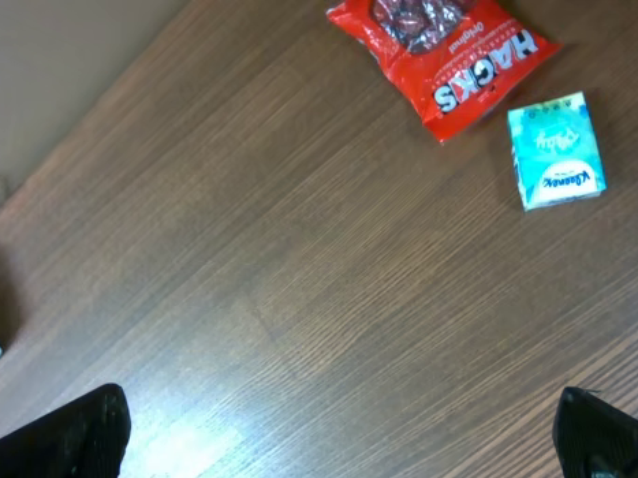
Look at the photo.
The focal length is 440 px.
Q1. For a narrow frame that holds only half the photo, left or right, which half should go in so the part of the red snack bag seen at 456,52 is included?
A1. Right

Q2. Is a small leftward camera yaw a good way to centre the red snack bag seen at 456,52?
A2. No

